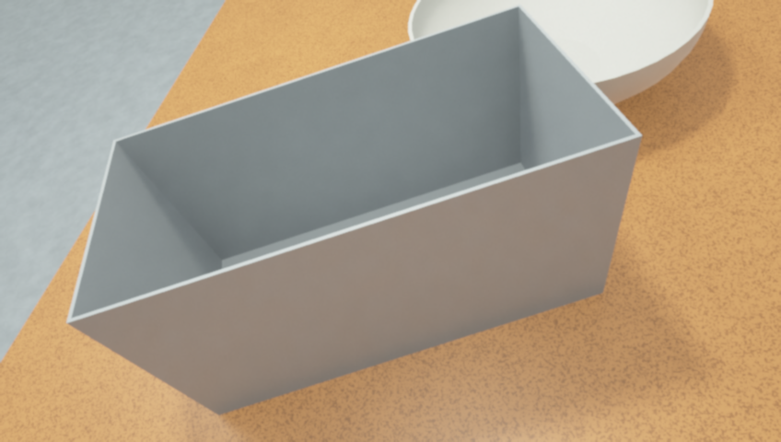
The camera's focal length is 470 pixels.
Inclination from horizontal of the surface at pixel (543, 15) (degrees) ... 25°
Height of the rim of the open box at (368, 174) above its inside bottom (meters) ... 0.115 metres
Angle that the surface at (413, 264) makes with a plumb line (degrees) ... 0°
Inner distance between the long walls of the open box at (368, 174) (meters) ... 0.109 metres
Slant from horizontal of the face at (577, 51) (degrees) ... 0°
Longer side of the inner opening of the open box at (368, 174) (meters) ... 0.223 metres
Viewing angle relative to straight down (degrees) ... 41°
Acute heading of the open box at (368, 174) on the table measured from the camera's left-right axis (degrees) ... 13°
